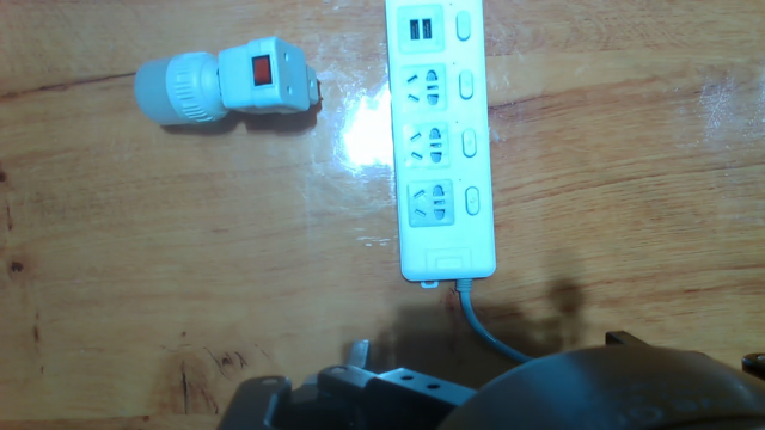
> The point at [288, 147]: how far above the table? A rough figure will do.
0 cm.
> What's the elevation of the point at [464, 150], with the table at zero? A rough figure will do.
3 cm.
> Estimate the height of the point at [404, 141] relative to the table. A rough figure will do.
3 cm.
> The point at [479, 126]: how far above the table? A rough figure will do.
3 cm.
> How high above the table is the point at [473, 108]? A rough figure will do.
3 cm.
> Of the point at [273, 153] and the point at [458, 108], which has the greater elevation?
The point at [458, 108].
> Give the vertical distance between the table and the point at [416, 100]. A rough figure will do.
3 cm.
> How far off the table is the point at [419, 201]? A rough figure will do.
3 cm.
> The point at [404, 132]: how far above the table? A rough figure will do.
3 cm.
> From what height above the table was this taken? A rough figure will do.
43 cm.
